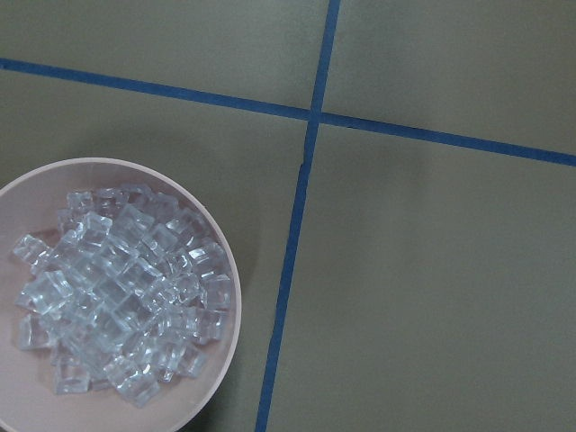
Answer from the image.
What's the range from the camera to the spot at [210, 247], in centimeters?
That's 32.5 cm.
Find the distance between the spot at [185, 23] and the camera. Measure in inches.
Looks like 15.1 in.
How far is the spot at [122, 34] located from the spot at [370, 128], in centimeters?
Looks like 24.4 cm.
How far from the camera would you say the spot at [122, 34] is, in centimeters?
38.3 cm.
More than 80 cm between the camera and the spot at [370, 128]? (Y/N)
N
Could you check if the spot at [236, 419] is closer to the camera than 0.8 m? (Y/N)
Y
